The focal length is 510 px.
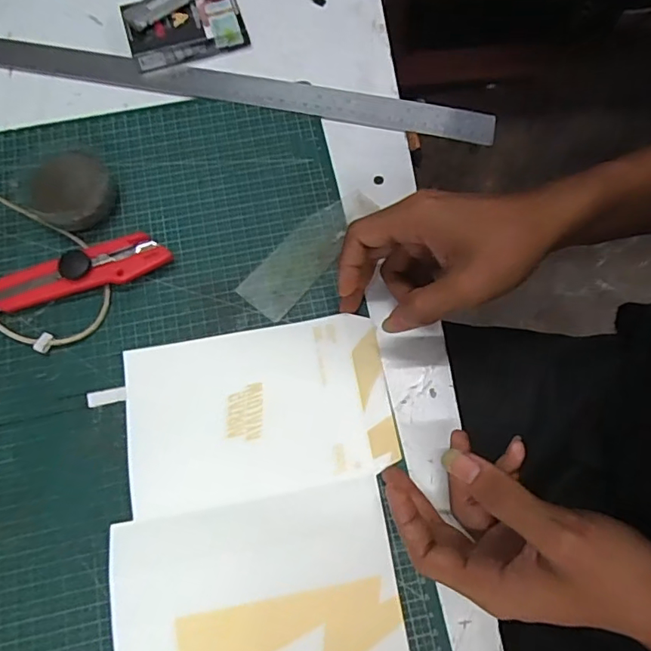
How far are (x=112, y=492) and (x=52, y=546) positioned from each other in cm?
4.7

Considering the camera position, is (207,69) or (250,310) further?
(207,69)

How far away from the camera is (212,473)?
1.096 feet

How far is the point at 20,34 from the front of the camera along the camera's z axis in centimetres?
46.5

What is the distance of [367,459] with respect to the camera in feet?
1.107

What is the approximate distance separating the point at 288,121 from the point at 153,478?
0.299 m

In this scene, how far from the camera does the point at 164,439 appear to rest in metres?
0.345

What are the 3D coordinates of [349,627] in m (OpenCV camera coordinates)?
(0.015, 0.183, 0.307)

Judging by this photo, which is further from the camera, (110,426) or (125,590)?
(110,426)

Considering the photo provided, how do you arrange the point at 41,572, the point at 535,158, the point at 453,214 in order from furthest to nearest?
the point at 535,158, the point at 41,572, the point at 453,214

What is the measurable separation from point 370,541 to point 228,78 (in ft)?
1.272

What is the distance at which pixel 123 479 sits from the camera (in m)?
0.340

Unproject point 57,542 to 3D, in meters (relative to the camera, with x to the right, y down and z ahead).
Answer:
(-0.172, 0.139, 0.329)

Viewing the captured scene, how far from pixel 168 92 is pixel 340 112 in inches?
5.87

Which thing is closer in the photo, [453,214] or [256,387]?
[453,214]

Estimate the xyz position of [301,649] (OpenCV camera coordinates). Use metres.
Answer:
(-0.014, 0.194, 0.304)

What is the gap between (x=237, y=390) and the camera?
1.155 feet

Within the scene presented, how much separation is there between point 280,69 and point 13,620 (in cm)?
45.2

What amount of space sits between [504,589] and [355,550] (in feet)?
0.335

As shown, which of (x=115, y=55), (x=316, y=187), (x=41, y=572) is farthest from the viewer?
(x=115, y=55)

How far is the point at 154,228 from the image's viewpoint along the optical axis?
15.66 inches

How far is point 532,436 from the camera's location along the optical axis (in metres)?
0.411

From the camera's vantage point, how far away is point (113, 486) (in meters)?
0.339
